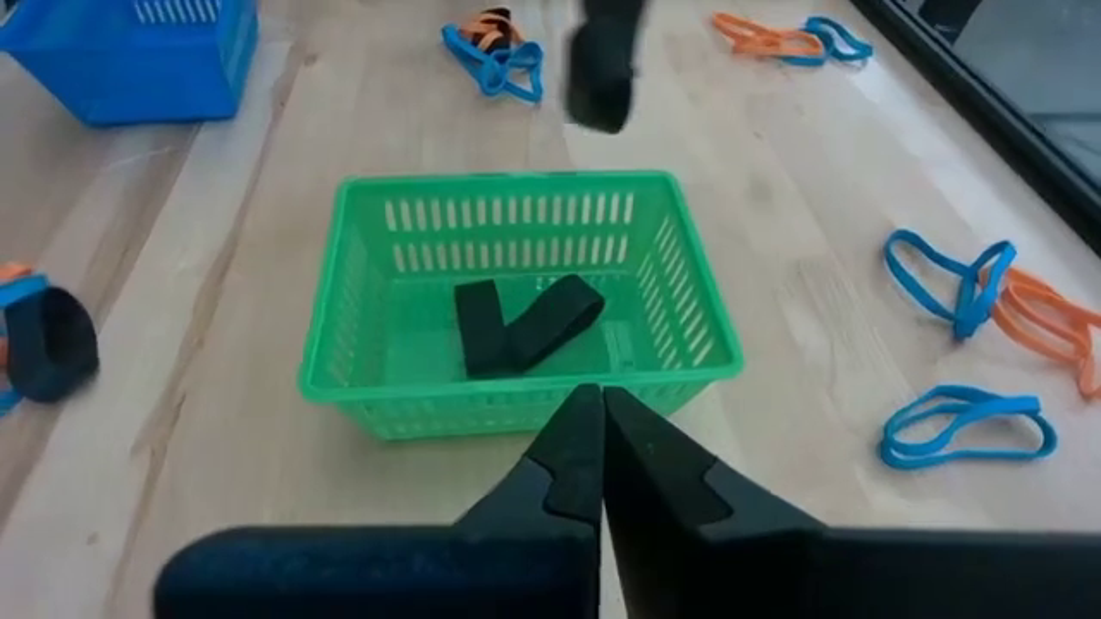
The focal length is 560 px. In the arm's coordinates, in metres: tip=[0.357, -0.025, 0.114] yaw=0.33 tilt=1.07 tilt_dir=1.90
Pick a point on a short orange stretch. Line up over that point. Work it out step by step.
Short orange stretch: pixel (759, 42)
Going straight down, the gripper lands at: (582, 581)
Offset right in the picture ≈ 0.155 m
Offset up in the picture ≈ 0.407 m
Picture right, in the arm's axes = (cos(yaw), sin(yaw)) = (cos(0.33), sin(0.33)) = (0.946, 0.324)
Picture up, in the arm's axes = (-sin(yaw), cos(yaw)) = (-0.324, 0.946)
Move = offset right × picture right + offset up × picture up = 0.155 × (0.946, 0.324) + 0.407 × (-0.324, 0.946) = (0.015, 0.435) m
Goal = tip + move = (0.357, -0.025) + (0.015, 0.435) = (0.372, 0.410) m
Distance to move = √(0.015² + 0.435²) = 0.435 m
Already lined up (within 0.02 m)? 0.435 ≥ 0.02, so no
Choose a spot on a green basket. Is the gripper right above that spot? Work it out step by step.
Green basket: pixel (434, 232)
Going straight down, the gripper lands at: (582, 581)
Offset right in the picture ≈ -0.067 m
Offset up in the picture ≈ 0.143 m
Picture right, in the arm's axes = (cos(yaw), sin(yaw)) = (cos(0.33), sin(0.33)) = (0.946, 0.324)
Picture up, in the arm's axes = (-sin(yaw), cos(yaw)) = (-0.324, 0.946)
Move = offset right × picture right + offset up × picture up = -0.067 × (0.946, 0.324) + 0.143 × (-0.324, 0.946) = (-0.110, 0.114) m
Goal = tip + move = (0.357, -0.025) + (-0.110, 0.114) = (0.247, 0.089) m
Distance to move = √((-0.110)² + 0.114²) = 0.158 m
Lined up (within 0.02 m)? 0.158 ≥ 0.02, so no
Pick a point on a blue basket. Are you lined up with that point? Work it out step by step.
Blue basket: pixel (140, 61)
Going straight down, the gripper lands at: (582, 581)
Offset right in the picture ≈ -0.248 m
Offset up in the picture ≈ 0.255 m
Picture right, in the arm's axes = (cos(yaw), sin(yaw)) = (cos(0.33), sin(0.33)) = (0.946, 0.324)
Picture up, in the arm's axes = (-sin(yaw), cos(yaw)) = (-0.324, 0.946)
Move = offset right × picture right + offset up × picture up = -0.248 × (0.946, 0.324) + 0.255 × (-0.324, 0.946) = (-0.317, 0.161) m
Goal = tip + move = (0.357, -0.025) + (-0.317, 0.161) = (0.040, 0.136) m
Distance to move = √((-0.317)² + 0.161²) = 0.356 m
Lined up (within 0.02 m)? 0.356 ≥ 0.02, so no
